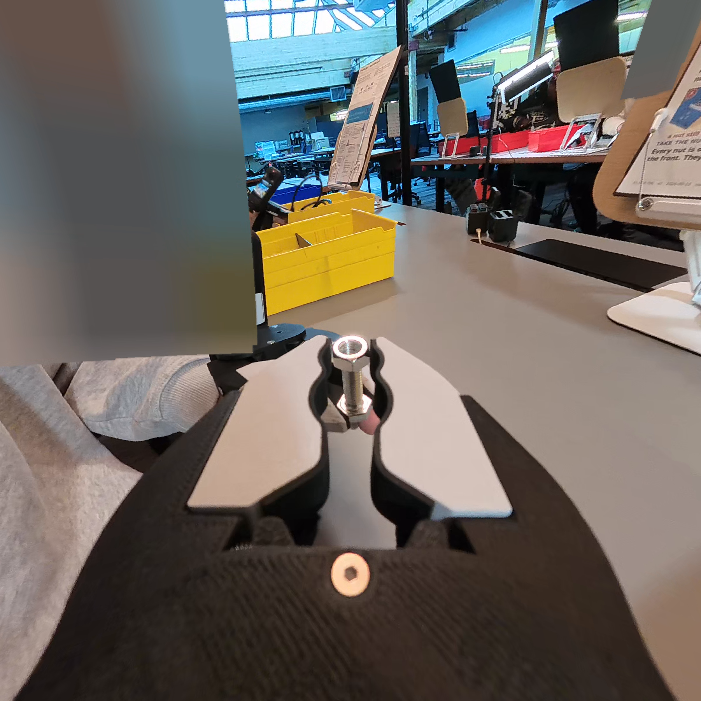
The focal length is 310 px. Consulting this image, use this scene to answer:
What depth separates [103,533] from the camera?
0.059 metres

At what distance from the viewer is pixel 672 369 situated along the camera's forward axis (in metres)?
0.315

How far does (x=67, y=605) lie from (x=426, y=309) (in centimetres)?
49.2

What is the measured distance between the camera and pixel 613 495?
0.731 feet

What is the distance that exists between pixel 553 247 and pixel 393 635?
2.471 ft

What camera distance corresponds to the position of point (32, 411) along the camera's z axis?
0.846 feet

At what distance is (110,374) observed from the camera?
319mm

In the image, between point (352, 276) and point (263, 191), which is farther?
point (263, 191)

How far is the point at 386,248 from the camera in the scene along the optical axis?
58.2 cm

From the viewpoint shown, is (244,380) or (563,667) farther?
(244,380)

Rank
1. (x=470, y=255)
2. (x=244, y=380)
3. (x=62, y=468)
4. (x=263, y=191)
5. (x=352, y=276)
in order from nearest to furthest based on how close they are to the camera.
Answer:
(x=244, y=380) → (x=62, y=468) → (x=352, y=276) → (x=470, y=255) → (x=263, y=191)

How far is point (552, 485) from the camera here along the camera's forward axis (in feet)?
0.227

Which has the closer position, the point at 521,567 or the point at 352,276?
the point at 521,567

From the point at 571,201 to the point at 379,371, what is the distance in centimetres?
230.6

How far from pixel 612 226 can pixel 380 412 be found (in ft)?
8.689

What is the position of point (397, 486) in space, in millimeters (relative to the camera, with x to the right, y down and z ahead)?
(11, 30, 69)

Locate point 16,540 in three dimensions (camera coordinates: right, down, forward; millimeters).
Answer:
(-195, 111, 182)

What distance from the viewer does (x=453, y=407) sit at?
0.091m

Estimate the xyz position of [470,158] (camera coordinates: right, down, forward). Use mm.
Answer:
(845, -1342, 2226)

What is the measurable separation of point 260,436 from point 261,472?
0.037 ft

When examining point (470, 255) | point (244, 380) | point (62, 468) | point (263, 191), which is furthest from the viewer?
point (263, 191)

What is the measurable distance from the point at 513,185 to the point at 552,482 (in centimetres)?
251.0

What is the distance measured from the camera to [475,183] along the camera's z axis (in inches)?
138.81
